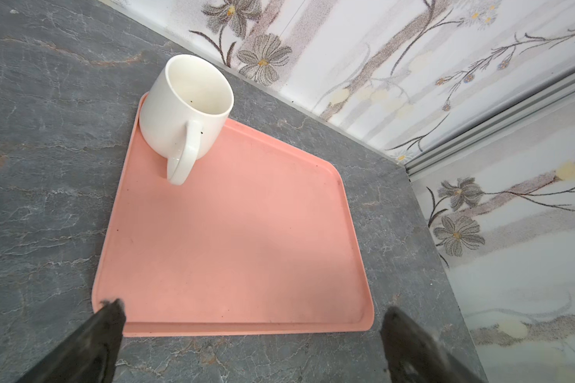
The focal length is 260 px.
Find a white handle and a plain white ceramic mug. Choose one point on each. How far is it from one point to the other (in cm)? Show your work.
White handle: at (179, 165), depth ≈ 26.4 cm
Plain white ceramic mug: at (179, 127), depth ≈ 27.0 cm
Gap in the image plane ≈ 3.8 cm
Depth gap = 27.0 - 26.4 = 0.6 cm
Straight-line distance = sqrt(gap in the image plane^2 + depth gap^2) = sqrt(3.8^2 + 0.6^2) = 3.8 cm
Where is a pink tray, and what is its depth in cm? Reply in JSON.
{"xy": [231, 253], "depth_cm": 31.0}
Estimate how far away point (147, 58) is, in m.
0.379
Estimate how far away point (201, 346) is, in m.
0.250
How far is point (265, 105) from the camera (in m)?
0.500
